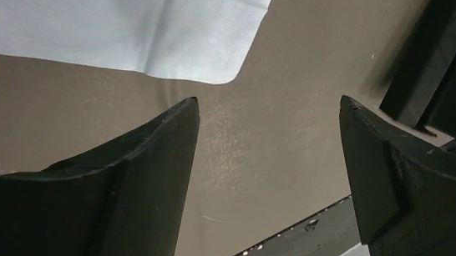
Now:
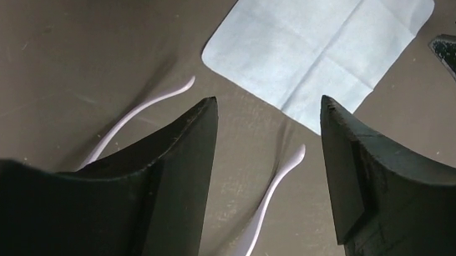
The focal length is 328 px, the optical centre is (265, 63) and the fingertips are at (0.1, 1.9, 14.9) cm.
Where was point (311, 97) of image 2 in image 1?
[182, 44]
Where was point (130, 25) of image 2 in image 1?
out of view
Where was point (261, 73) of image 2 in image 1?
[90, 36]
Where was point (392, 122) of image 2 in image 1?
[308, 41]
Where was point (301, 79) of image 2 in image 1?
[157, 26]
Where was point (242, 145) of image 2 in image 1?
[113, 129]
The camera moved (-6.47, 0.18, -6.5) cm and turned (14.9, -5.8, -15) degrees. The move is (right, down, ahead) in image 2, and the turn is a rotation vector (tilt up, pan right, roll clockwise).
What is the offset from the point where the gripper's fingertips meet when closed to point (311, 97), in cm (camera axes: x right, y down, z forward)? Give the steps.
Same point in image 1: (182, 44)
Lens distortion: small
With the camera's turn undone = (182, 44) rotated by (-14.9, 5.8, 15) degrees = (212, 112)
Shift in x = 212 - 311 = -99 px
Pixels from centre = 212 - 265 = -53 px
Depth = (focal length * move right - pixels from centre * move ahead) / shift = (328 * (-6.47) - (-53) * (-6.5)) / (-99) = (-2122.16 - 344.5) / (-99) = -2466.66 / (-99) = 24.9 cm
Right of the camera = (x - centre x) * depth / focal length = (311 - 265) * 24.9 / 328 = 3.5 cm
Down from the camera = (y - centre y) * depth / focal length = (97 - 63) * 24.9 / 328 = 2.6 cm
Offset = (right, down, depth) - fingertips = (3.5, 2.6, 24.9) - (0.1, 1.9, 14.9) = (3.4, 0.7, 10.0) cm
Between the fingers? no
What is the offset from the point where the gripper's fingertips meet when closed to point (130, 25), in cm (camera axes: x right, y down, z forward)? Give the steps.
Same point in image 1: out of view, so can't triangulate
Depth: about 19.0 cm
Right of the camera = (x - centre x) * depth / focal length = (130 - 265) * 19.0 / 328 = -7.8 cm
Down from the camera = (y - centre y) * depth / focal length = (25 - 63) * 19.0 / 328 = -2.2 cm
Offset = (right, down, depth) - fingertips = (-7.8, -2.2, 19.0) - (0.1, 1.9, 14.9) = (-7.9, -4.1, 4.1) cm
Between the fingers? no
